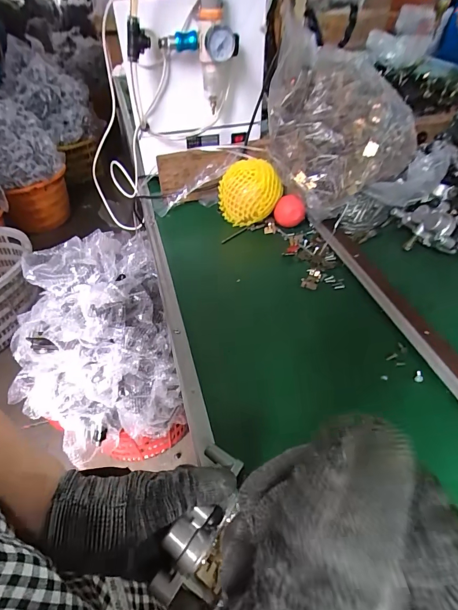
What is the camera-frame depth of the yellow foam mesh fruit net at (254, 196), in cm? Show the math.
Edges: (250, 157), (250, 226)
Physical size across the line of sight ~ 11.3 cm
Apparent size = 226 - 157 = 69 px
Focal length ~ 350 px
Distance = focal length * physical size / apparent size = 350 * 11.3 / 69 = 57.3 cm
